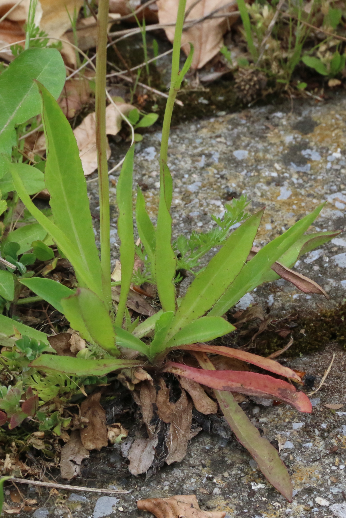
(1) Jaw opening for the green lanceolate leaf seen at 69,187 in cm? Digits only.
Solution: 1.9
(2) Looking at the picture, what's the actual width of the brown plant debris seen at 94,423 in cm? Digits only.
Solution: 1.4
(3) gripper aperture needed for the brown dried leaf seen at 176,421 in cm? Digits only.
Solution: 1.4
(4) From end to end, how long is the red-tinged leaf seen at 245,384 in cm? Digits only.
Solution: 7.7
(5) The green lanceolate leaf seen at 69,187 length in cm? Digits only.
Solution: 11.6
